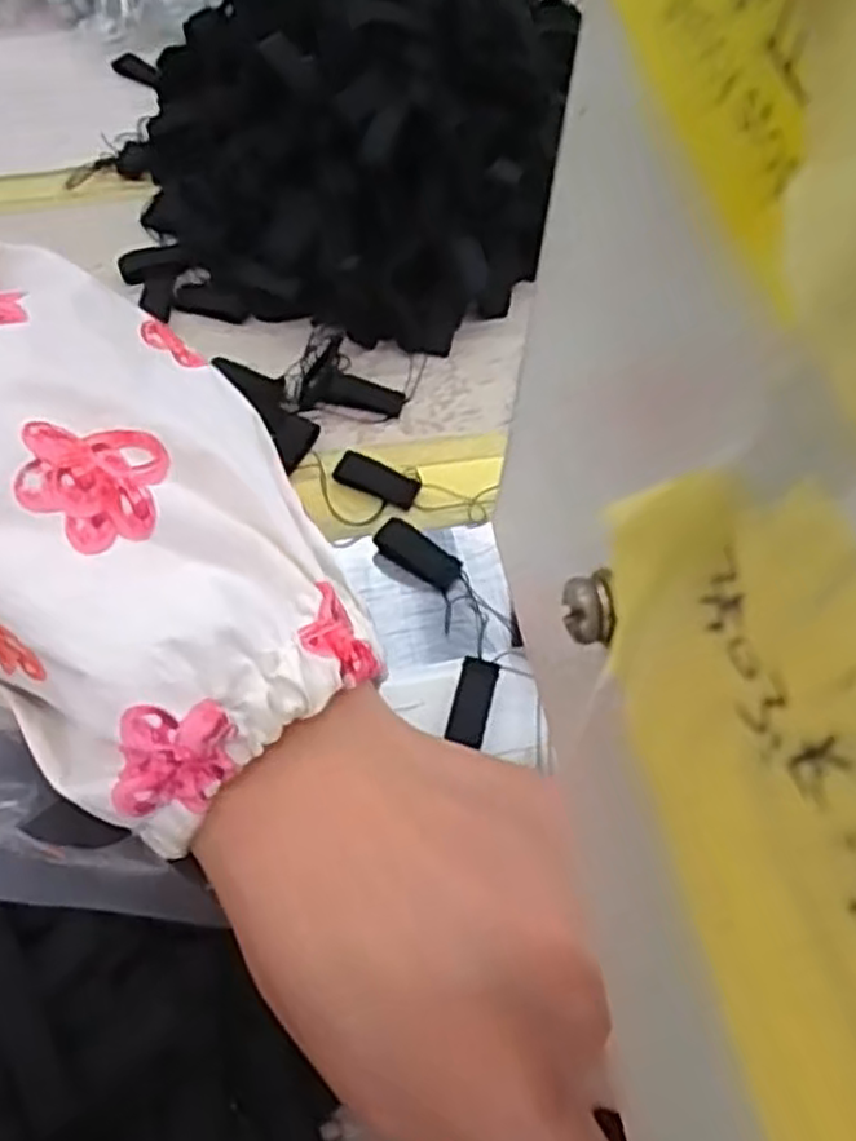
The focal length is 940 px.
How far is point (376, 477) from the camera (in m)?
0.282
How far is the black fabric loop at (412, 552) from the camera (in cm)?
27.2
